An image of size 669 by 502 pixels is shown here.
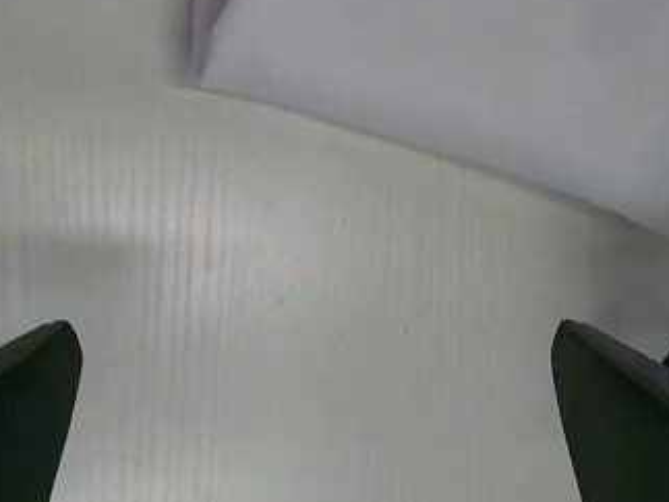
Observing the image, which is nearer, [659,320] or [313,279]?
[313,279]

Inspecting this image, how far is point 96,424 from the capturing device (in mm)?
244

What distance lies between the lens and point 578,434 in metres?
0.14

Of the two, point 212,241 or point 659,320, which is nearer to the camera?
point 212,241

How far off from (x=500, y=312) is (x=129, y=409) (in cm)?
14.7

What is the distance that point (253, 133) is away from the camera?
263 millimetres

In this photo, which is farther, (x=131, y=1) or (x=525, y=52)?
(x=525, y=52)

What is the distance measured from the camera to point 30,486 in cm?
12.5

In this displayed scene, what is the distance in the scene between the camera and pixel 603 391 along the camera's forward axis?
0.13 metres

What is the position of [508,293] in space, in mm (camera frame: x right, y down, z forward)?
(68, 17, 319)

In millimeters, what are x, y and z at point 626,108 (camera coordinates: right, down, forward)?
(112, -54, 311)

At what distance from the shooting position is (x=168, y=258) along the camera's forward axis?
25.2cm

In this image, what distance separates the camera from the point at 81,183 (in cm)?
23.8

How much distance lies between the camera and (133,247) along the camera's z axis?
0.808ft

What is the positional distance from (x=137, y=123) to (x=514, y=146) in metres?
0.14

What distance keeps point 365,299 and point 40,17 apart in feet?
0.46

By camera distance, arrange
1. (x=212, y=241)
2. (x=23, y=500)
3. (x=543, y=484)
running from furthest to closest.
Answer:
(x=543, y=484) > (x=212, y=241) > (x=23, y=500)

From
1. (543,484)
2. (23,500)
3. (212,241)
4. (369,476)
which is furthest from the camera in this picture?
(543,484)

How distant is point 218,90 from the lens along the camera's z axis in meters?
0.25

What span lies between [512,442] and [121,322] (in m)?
0.17

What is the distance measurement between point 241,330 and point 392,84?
3.79 inches

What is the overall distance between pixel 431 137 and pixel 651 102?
9.5 cm

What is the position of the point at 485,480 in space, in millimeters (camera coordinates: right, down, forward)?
(59, 90, 320)
